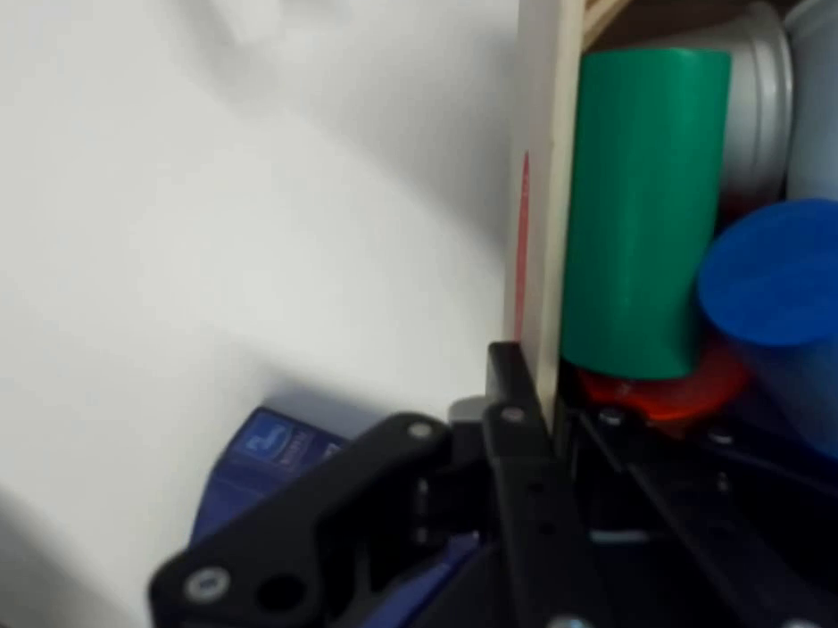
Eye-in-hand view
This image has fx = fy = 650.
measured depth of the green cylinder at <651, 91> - 5 inches.
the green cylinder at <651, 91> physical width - 1 inch.
